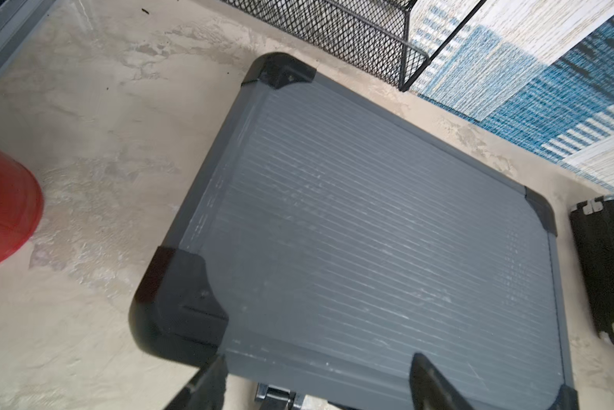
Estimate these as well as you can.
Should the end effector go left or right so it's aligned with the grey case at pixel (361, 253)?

right

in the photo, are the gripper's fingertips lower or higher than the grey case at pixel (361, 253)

lower

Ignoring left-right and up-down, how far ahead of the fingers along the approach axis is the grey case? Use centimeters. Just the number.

8.0

